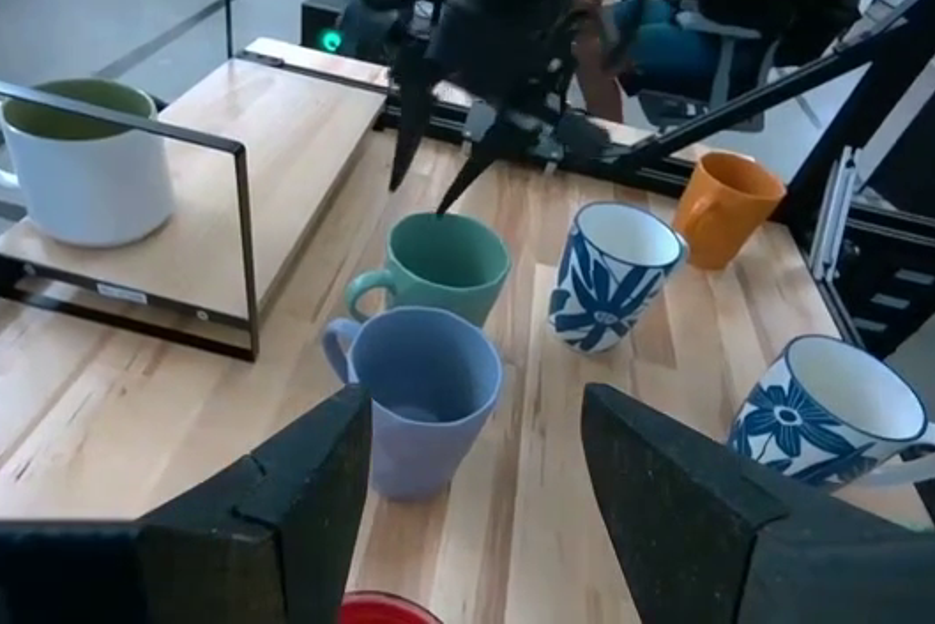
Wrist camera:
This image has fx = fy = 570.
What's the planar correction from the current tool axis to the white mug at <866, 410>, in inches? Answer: Right 10.7in and down 5.2in
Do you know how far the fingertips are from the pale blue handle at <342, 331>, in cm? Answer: 25.3cm
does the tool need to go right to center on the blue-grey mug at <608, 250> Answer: Yes
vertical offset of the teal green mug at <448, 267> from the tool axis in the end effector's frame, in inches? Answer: Down 2.7in
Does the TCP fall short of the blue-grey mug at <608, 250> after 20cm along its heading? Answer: Yes
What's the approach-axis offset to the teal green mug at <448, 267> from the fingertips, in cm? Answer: 34.2cm
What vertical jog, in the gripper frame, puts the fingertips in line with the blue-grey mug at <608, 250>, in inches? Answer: Down 2.2in
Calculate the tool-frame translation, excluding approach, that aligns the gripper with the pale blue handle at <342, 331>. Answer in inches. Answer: Left 2.7in and down 3.1in
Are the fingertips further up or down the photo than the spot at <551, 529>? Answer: Up
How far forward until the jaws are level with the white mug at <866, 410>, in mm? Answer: 229mm
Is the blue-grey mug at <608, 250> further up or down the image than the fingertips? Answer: Up
